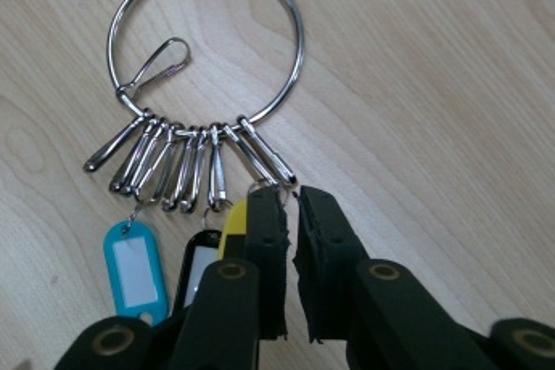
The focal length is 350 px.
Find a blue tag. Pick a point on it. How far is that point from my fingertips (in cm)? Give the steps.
Where the fingertips would meet: pixel (286, 213), depth ≈ 11.2 cm
Blue tag: pixel (132, 256), depth ≈ 14.7 cm
Forward = object depth − fingertip depth = 14.7 − 11.2 = 3.5 cm
Right of the fingertips ≈ -6.2 cm
Down from the fingertips ≈ 2.0 cm
Distance = √(forward² + right² + down²) = √(3.5² + (-6.2)² + 2.0²) = 7.4 cm
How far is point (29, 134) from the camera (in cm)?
15.4
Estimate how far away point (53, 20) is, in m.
0.159
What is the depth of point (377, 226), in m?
0.152
